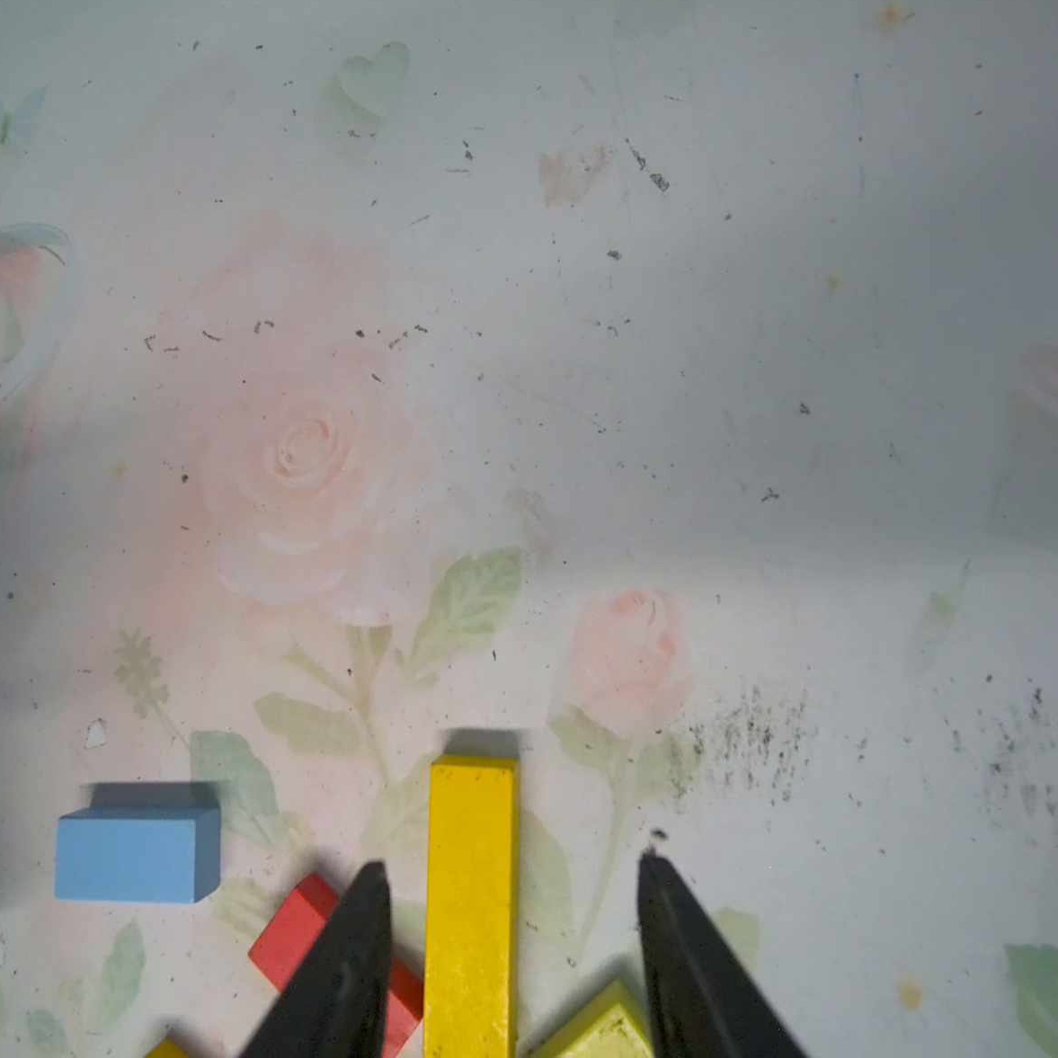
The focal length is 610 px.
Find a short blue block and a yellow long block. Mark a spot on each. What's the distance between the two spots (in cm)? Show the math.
Short blue block: at (134, 853), depth ~ 22.8 cm
Yellow long block: at (475, 786), depth ~ 20.9 cm
Gap in the image plane ~ 13.3 cm
Depth gap = 22.8 - 20.9 = 1.9 cm
Total distance = sqrt(gap in the image plane**2 + depth gap**2) = sqrt(13.3**2 + 1.9**2) = 13.4 cm
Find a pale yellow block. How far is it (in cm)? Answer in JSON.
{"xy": [608, 1022], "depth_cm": 19.4}
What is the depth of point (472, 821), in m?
0.208
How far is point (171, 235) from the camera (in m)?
0.283
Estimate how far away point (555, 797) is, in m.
0.219
